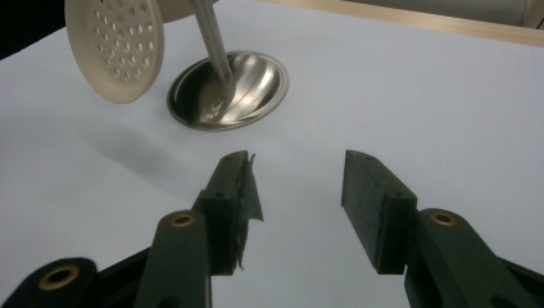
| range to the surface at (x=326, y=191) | 9.3 in |
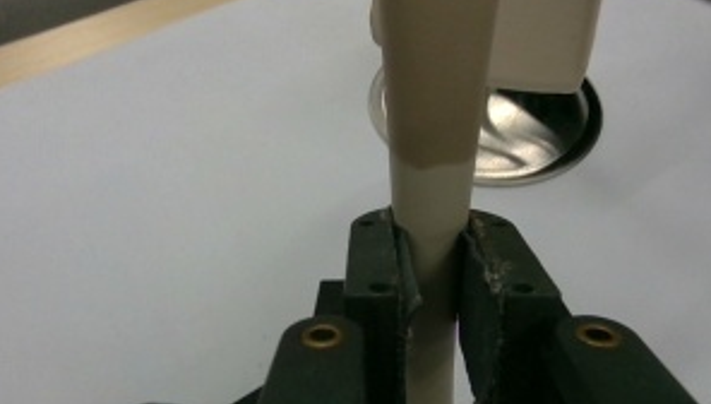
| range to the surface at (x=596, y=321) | 2.8 in |
